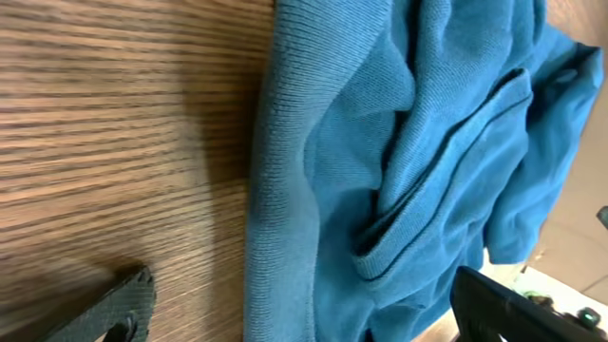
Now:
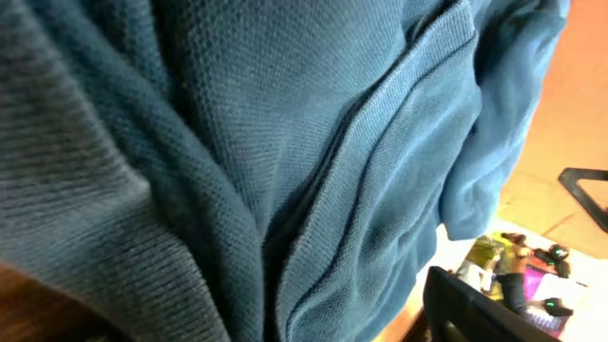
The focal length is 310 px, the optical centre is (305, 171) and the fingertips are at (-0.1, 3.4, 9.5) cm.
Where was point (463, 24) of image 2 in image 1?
[523, 87]
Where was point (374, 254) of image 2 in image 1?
[455, 227]
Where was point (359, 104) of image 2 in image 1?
[456, 128]
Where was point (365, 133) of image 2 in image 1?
[458, 146]
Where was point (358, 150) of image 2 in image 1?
[453, 155]
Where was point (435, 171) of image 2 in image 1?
[494, 187]
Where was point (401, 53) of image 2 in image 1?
[484, 101]
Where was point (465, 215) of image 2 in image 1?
[507, 241]
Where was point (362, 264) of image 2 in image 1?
[446, 232]
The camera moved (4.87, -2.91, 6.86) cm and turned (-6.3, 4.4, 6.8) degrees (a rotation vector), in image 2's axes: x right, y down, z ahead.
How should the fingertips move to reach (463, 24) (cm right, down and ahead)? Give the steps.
In image 1: (523, 87)
Lens distortion: small, but the shift is too small to rely on once the turn is undone
Estimated depth ~ 12.2 cm
Right of the camera = (x - centre x) * depth / focal length = (463 - 305) * 12.2 / 310 = 6.2 cm
Down from the camera = (y - centre y) * depth / focal length = (24 - 171) * 12.2 / 310 = -5.8 cm
Offset = (right, down, depth) - fingertips = (6.2, -5.8, 12.2) - (-0.1, 3.4, 9.5) = (6.3, -9.2, 2.7) cm
Would the fingertips close on that exact spot? no
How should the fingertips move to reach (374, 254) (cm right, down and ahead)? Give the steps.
In image 1: (455, 227)
Lens distortion: small
Corrected for the turn = (455, 227) rotated by (6.3, -4.4, -6.8) degrees = (429, 175)
Shift in y = 175 - 254 = -79 px
Pixels from centre = 175 - 171 = 4 px
Depth = (focal length * move down - pixels from centre * move ahead) / shift = (310 * (-2.91) - 4 * 6.86) / (-79) = (-902.1 - 27.44) / (-79) = -929.54 / (-79) = 11.8 cm
Right of the camera = (x - centre x) * depth / focal length = (374 - 305) * 11.8 / 310 = 2.6 cm
Down from the camera = (y - centre y) * depth / focal length = (254 - 171) * 11.8 / 310 = 3.2 cm
Offset = (right, down, depth) - fingertips = (2.6, 3.2, 11.8) - (-0.1, 3.4, 9.5) = (2.7, -0.2, 2.3) cm
Would the fingertips close on that exact spot? no
